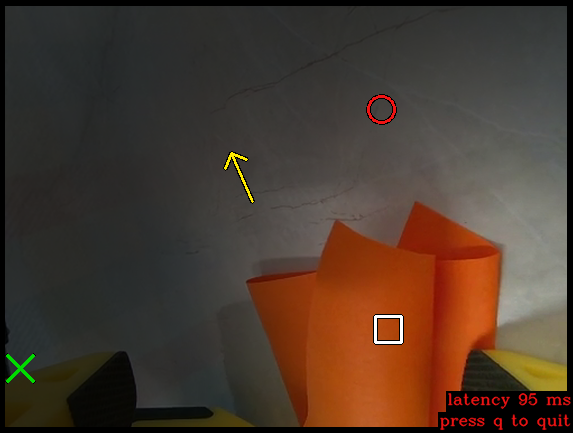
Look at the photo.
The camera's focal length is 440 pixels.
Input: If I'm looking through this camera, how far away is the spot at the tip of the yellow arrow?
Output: Depth: 5.0 inches.
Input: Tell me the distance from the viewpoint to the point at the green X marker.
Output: Around 18.8 inches.
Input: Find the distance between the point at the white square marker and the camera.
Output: Somewhere near 3.3 inches.
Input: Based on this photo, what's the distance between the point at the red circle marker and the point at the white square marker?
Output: It comes to 1.7 inches.
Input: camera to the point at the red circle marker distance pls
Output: It's about 3.5 inches away.
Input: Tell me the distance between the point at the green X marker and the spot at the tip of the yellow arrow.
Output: approx 18.8 inches
